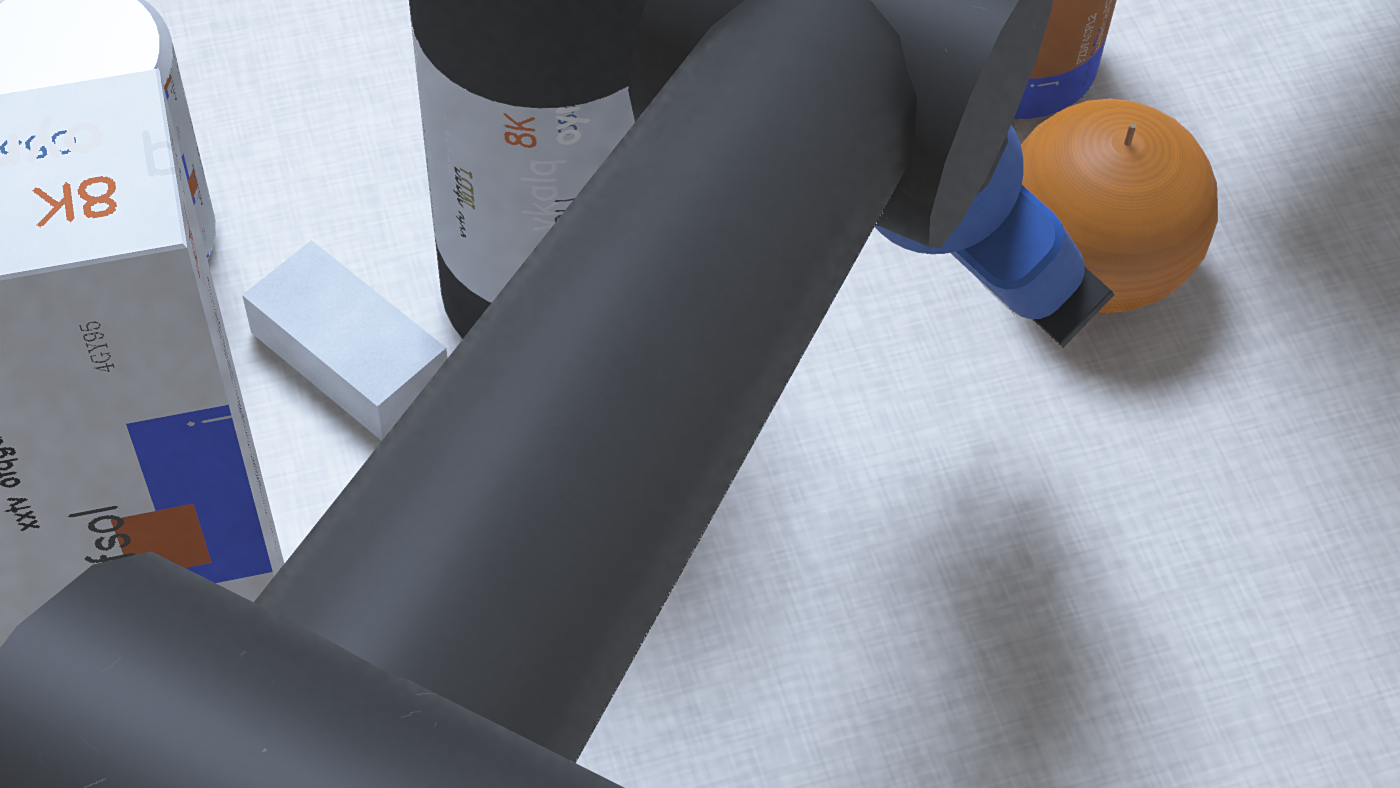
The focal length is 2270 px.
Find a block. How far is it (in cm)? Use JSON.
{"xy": [343, 337], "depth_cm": 82.8}
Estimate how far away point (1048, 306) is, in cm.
70.5
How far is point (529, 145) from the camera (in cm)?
73.7
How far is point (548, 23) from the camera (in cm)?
68.8
